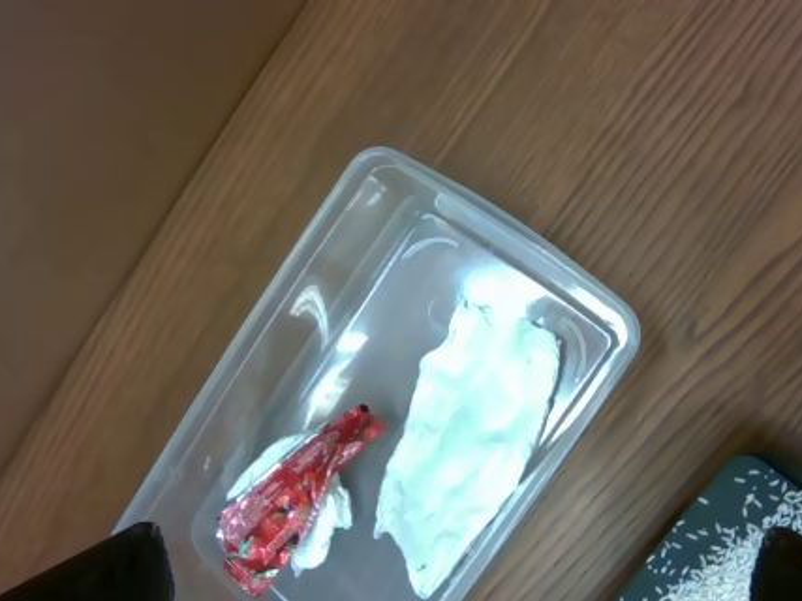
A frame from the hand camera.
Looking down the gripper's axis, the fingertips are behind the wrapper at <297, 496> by 10 in.
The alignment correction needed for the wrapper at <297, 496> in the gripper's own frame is 4 in to the left and 8 in down.
